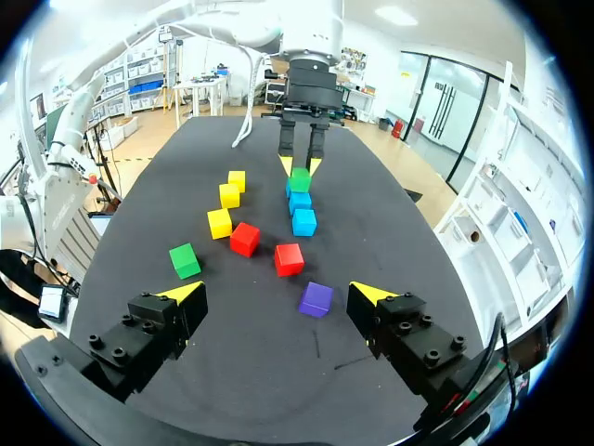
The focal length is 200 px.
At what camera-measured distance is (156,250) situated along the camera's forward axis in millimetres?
241

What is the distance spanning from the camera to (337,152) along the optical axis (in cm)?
55.9

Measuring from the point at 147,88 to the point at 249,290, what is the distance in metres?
5.012

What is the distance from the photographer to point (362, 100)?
156.72 inches

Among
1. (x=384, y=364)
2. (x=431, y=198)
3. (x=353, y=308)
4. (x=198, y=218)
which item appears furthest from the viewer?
(x=431, y=198)

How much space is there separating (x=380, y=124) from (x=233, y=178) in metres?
4.917

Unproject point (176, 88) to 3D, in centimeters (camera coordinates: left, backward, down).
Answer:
(125.1, -166.3, -148.6)

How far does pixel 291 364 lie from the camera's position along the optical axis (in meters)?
0.168

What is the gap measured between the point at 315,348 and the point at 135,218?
0.342m

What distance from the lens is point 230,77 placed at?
3.308 m

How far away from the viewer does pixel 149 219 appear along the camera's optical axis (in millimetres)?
278

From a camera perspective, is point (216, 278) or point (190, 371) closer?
point (190, 371)

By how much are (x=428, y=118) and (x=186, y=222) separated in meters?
4.644

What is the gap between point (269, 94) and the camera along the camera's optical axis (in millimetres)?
3398

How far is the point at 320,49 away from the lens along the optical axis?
0.192m

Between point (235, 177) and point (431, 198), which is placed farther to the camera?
point (431, 198)

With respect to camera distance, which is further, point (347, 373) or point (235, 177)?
point (235, 177)

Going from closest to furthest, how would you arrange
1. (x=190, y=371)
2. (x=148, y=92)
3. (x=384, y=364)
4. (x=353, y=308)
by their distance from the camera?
(x=353, y=308)
(x=190, y=371)
(x=384, y=364)
(x=148, y=92)

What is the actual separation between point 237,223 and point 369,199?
0.288 meters

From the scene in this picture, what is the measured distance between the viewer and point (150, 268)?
21.8 cm

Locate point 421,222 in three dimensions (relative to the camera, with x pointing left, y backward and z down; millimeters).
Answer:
(-322, -379, 14)

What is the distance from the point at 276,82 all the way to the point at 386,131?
284.0 cm

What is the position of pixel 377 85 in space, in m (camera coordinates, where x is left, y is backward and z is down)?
(-2.292, -3.659, -3.235)
